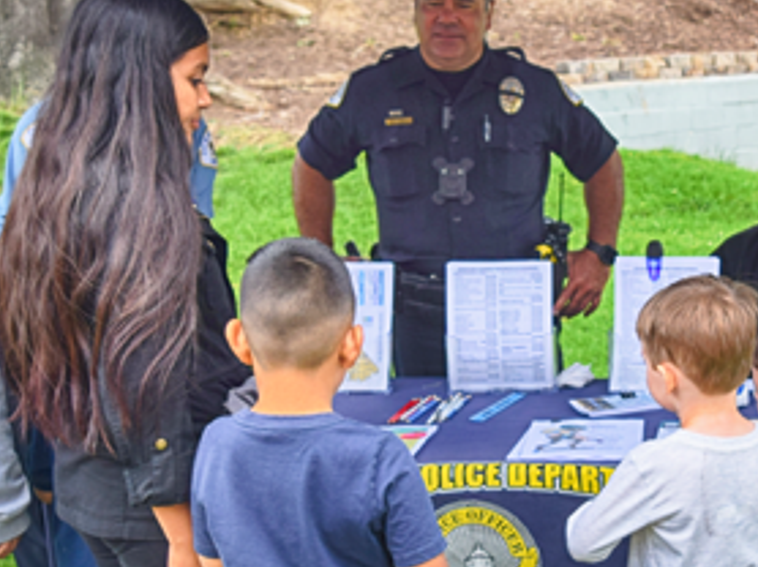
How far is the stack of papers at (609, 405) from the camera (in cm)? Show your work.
Edges: (572, 408), (656, 402)
Actual size ≈ 18.0 cm
Apparent size = sqrt((656 - 572)^2 + (408 - 402)^2) = 84 px
Focal length ≈ 1450 px
Distance from the camera = focal length * actual size / apparent size = 1450 * 18.0 / 84 = 310.7 cm
